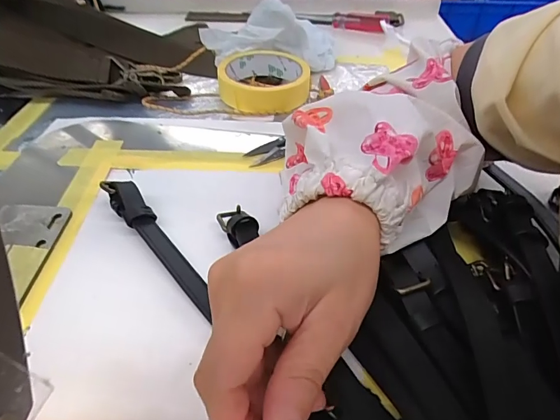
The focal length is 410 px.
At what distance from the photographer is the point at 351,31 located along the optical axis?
0.585 m

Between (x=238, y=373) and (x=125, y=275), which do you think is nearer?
(x=238, y=373)

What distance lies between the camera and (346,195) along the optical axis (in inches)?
7.41

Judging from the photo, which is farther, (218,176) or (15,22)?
(15,22)

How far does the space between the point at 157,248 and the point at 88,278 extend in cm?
4.6

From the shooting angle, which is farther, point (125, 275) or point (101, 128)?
point (101, 128)

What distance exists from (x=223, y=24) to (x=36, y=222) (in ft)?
1.456

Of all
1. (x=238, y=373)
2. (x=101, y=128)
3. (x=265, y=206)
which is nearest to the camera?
(x=238, y=373)

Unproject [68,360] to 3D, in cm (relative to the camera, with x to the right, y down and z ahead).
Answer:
(-11.1, 7.9, 21.2)

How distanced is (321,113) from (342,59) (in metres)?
0.304

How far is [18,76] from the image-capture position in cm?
39.1

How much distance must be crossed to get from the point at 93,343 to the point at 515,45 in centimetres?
29.3

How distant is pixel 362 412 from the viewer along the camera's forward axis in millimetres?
192

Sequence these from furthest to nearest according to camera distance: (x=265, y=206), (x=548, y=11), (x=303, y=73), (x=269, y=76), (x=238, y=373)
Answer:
(x=269, y=76) > (x=303, y=73) > (x=265, y=206) > (x=548, y=11) > (x=238, y=373)

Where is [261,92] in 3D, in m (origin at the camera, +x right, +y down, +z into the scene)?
(-0.017, -0.111, 0.382)

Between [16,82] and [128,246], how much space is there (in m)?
0.249

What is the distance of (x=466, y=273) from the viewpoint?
247mm

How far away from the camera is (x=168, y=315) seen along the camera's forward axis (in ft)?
0.757

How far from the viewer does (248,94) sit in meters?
0.383

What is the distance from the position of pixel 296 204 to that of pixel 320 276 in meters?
0.054

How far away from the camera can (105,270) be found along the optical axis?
255mm

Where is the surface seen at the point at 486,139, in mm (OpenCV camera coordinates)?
(130, -45, 256)

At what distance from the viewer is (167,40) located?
50.0cm
